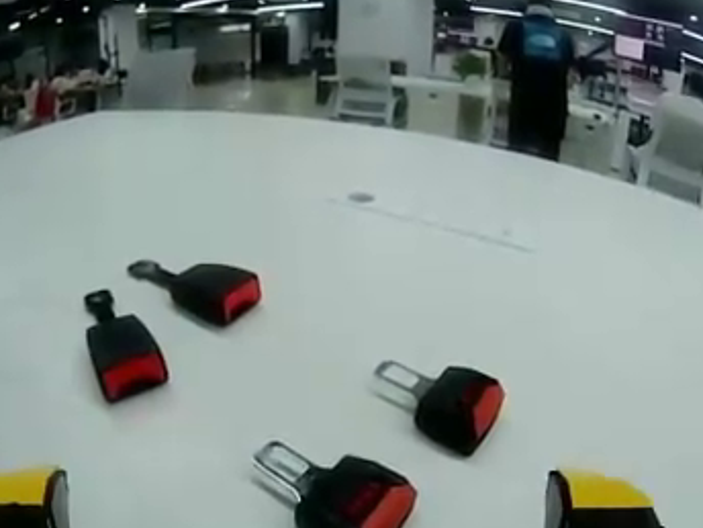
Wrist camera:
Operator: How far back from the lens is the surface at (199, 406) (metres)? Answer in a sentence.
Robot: The camera is separated from the surface at (199, 406) by 0.264 meters.
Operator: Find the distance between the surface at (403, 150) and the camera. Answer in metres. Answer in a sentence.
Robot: The depth of the surface at (403, 150) is 0.975 meters.
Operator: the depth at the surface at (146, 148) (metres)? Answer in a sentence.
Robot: From the viewpoint of this photo, the surface at (146, 148) is 0.927 meters away.
